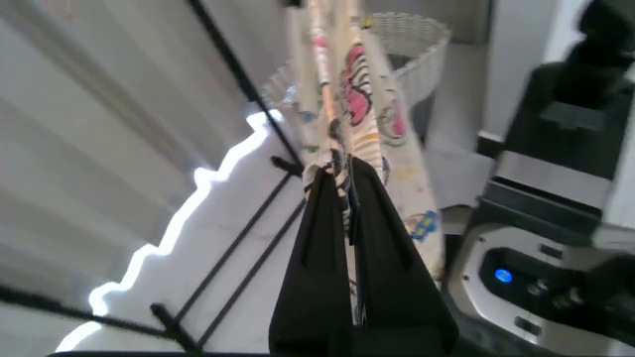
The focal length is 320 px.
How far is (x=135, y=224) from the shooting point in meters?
1.305

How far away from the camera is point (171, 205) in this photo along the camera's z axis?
140.2cm

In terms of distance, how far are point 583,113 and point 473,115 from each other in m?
0.764

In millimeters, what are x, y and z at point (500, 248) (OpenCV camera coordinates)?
(257, 93, 435)

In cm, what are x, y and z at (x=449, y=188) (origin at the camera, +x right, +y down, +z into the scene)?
(46.7, 3.0, 108.5)

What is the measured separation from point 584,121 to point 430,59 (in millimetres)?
420

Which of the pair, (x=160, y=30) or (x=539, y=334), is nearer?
(x=539, y=334)

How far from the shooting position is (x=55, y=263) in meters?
1.150

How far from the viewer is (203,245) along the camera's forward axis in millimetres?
1303

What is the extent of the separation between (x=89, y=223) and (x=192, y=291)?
1.472 feet

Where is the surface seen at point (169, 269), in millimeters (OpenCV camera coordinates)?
(-564, 355, 1286)

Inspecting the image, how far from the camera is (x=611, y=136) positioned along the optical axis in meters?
0.461

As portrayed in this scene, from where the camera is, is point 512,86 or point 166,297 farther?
point 166,297

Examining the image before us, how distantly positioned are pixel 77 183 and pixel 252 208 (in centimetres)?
60.8

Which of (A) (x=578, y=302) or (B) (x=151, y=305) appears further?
(B) (x=151, y=305)

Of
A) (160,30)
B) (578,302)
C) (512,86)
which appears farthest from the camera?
(160,30)

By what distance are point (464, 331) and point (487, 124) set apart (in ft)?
2.608

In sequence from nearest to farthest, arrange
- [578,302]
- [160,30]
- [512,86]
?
1. [578,302]
2. [512,86]
3. [160,30]

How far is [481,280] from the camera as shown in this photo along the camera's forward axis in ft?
1.389

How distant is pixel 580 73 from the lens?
47.1 cm

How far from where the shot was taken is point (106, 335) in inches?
47.56

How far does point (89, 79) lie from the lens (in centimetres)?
101.6

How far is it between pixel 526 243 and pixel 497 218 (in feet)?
0.160
